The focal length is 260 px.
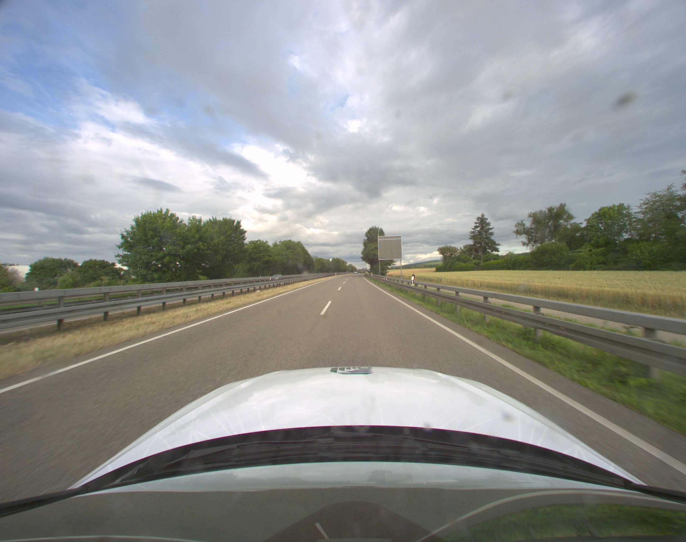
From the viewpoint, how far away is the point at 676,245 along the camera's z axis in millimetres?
34723

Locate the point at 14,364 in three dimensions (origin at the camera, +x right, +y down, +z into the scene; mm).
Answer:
(-5414, 1527, 4169)

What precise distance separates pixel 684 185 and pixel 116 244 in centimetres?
7053

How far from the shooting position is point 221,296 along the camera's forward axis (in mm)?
17603

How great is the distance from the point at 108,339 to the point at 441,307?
10.1 meters

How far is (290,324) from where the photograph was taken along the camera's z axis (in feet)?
24.3

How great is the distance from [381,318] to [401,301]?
15.7ft

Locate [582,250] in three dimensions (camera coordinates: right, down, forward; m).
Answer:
(36.69, -2.89, 40.06)

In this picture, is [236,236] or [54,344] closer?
[54,344]

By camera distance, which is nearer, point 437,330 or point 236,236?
point 437,330

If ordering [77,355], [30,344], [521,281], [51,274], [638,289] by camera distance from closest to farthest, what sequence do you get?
1. [77,355]
2. [30,344]
3. [638,289]
4. [521,281]
5. [51,274]

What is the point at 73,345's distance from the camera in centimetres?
533

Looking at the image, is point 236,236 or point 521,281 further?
point 236,236

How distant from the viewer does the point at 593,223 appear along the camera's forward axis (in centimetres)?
4266

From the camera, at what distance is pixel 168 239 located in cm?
2910

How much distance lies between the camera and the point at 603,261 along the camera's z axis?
42.3 meters

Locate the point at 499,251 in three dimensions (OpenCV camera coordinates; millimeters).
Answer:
(40024, -4766, 67588)

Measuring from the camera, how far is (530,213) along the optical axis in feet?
211

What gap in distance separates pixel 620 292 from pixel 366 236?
186ft

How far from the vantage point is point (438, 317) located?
8.18 meters

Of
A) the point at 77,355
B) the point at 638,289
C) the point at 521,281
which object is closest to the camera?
the point at 77,355

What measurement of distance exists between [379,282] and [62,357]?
2897cm

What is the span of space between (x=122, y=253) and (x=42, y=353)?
109ft
